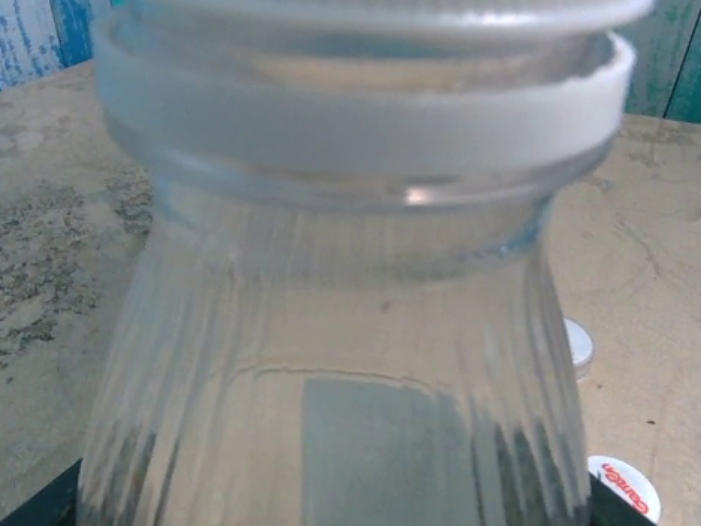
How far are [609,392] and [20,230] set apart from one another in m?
0.35

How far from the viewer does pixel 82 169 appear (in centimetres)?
44.0

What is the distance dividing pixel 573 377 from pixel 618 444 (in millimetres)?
33

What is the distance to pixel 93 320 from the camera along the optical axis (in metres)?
0.30

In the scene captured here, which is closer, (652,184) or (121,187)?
(121,187)

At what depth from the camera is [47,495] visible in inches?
2.68

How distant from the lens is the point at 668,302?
0.33 meters

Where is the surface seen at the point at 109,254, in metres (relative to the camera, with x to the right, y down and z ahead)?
(-0.147, -0.005, 0.347)

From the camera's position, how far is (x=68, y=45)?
669 millimetres

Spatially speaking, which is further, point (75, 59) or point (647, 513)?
point (75, 59)

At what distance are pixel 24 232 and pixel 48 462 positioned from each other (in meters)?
0.19

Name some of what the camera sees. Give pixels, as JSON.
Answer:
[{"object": "clear ribbed bottle", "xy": [331, 402]}]

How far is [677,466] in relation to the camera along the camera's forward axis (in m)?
0.24

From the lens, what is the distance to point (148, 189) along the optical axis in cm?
41.9

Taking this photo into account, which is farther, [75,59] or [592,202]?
[75,59]

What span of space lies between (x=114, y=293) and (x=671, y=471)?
278mm

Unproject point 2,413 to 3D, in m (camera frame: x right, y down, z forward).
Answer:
(-0.151, 0.065, 0.244)

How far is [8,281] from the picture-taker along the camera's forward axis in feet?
1.05
